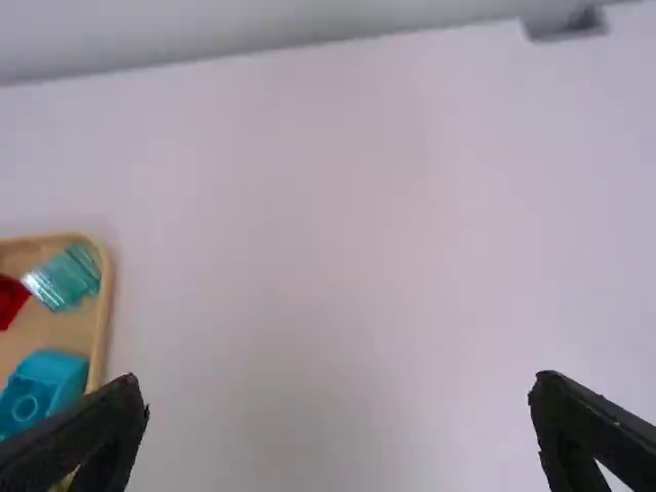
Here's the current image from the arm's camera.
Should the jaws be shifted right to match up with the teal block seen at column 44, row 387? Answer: No
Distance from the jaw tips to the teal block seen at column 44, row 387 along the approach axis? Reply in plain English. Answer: Along the gripper's pointing direction, the teal block seen at column 44, row 387 lies ahead of the fingertips by 91 mm.
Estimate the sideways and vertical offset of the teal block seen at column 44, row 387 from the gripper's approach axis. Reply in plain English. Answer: To line the gripper up with the teal block seen at column 44, row 387 in its own frame, it should move 160 mm to the left and 91 mm down.
